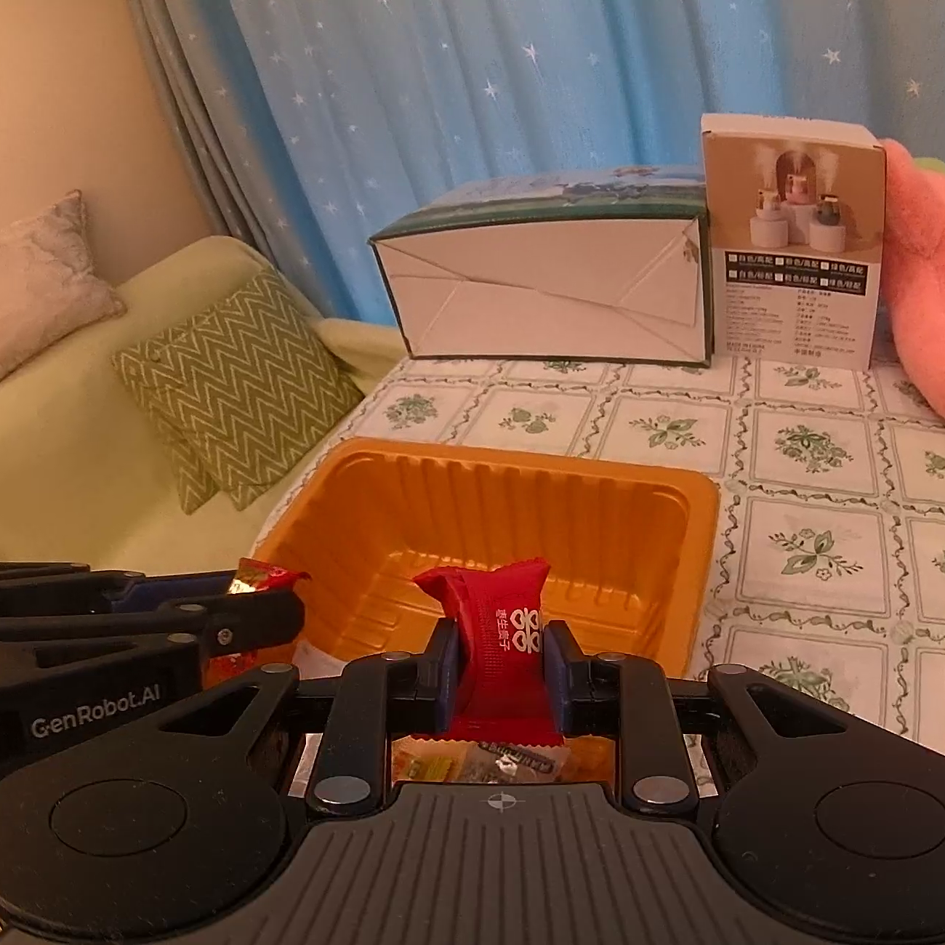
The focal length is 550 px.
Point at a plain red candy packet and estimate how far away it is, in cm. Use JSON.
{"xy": [499, 640], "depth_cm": 13.8}
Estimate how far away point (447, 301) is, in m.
0.439
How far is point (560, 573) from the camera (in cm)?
28.6
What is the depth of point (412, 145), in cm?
78.4
